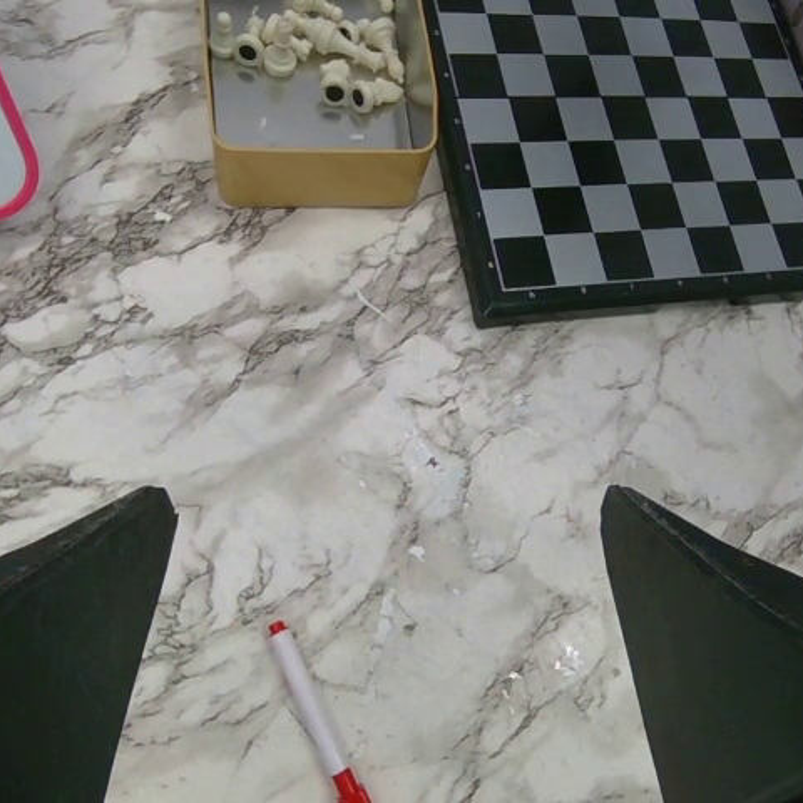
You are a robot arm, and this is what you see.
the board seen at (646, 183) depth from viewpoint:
44.3 cm.
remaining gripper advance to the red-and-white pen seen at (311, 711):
2.4 cm.
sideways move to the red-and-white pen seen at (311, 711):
Left 4.1 cm.
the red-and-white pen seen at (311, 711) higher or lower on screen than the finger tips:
Lower.
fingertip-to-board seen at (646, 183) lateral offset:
Right 14.9 cm.
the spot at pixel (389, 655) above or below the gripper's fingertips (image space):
Below.
